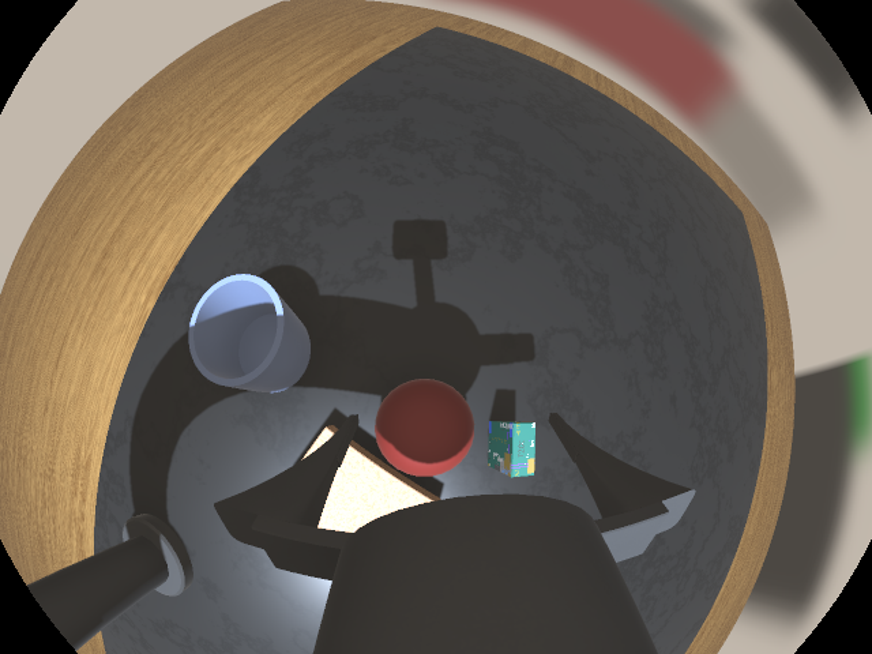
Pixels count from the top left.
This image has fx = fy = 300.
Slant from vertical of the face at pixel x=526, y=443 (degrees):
90°
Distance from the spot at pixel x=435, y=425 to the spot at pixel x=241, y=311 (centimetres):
17.6 cm
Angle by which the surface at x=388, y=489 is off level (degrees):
0°
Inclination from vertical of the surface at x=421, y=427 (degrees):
80°
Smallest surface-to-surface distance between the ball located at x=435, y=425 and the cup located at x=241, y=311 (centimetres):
6.9 cm
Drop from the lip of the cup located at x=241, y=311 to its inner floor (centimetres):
7.0 cm
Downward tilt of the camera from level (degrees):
72°
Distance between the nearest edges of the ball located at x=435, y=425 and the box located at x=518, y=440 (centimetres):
2.4 cm
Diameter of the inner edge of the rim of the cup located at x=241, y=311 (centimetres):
6.6 cm
